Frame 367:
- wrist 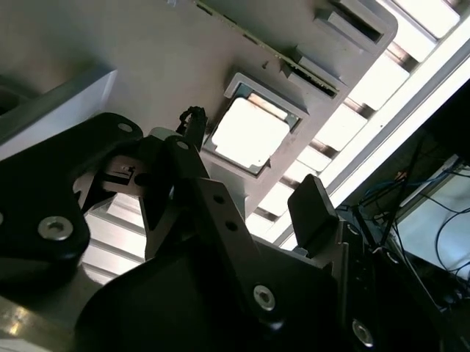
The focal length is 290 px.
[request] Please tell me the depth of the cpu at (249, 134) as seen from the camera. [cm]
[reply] About 19.7 cm
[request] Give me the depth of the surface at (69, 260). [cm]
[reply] About 6.1 cm
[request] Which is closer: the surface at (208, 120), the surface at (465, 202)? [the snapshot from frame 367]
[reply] The surface at (208, 120)
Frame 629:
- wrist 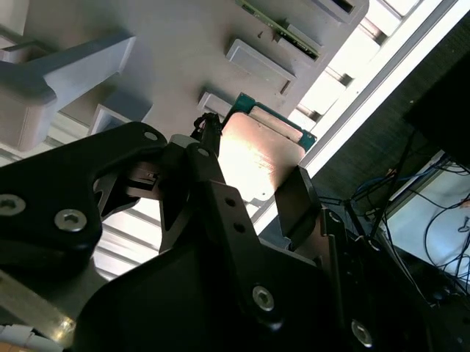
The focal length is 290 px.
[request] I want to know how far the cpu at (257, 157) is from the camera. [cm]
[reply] About 14.7 cm
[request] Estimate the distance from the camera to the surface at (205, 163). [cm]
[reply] About 10.7 cm
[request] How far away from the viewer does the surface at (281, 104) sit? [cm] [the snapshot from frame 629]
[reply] About 25.2 cm
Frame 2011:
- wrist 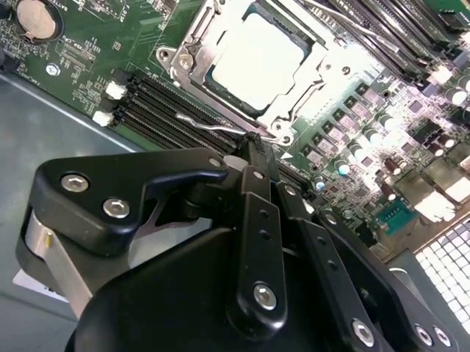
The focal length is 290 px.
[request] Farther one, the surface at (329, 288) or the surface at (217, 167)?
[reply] The surface at (217, 167)
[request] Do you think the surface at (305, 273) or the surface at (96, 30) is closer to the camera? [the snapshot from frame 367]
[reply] The surface at (305, 273)
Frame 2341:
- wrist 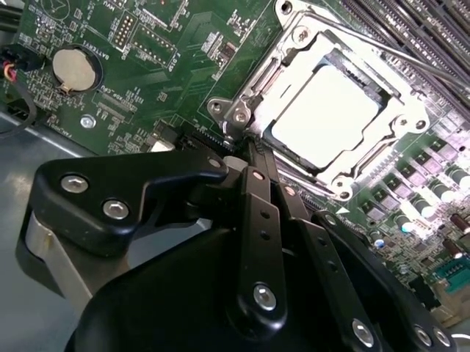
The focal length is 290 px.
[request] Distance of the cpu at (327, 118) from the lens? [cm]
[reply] About 14.7 cm
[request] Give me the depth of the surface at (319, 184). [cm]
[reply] About 17.3 cm
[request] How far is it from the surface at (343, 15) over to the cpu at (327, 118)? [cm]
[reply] About 4.7 cm
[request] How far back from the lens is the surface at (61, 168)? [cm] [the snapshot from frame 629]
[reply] About 7.7 cm
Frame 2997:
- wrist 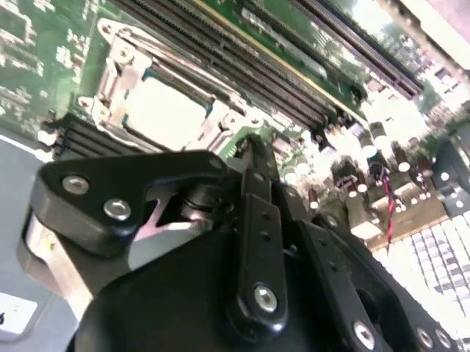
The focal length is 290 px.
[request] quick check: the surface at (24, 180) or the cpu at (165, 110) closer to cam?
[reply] The cpu at (165, 110)
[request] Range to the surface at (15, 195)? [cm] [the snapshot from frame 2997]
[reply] About 19.6 cm
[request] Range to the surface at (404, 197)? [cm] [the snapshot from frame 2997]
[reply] About 19.0 cm
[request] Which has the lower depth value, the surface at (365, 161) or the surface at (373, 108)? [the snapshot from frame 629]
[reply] The surface at (373, 108)
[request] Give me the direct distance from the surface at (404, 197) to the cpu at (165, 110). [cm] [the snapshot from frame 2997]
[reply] About 16.3 cm
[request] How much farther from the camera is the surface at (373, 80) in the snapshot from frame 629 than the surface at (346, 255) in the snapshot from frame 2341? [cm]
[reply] 14.4 cm
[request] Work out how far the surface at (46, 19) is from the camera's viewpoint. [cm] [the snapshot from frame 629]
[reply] About 22.1 cm
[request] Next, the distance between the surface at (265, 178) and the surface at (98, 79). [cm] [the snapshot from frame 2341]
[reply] About 9.7 cm
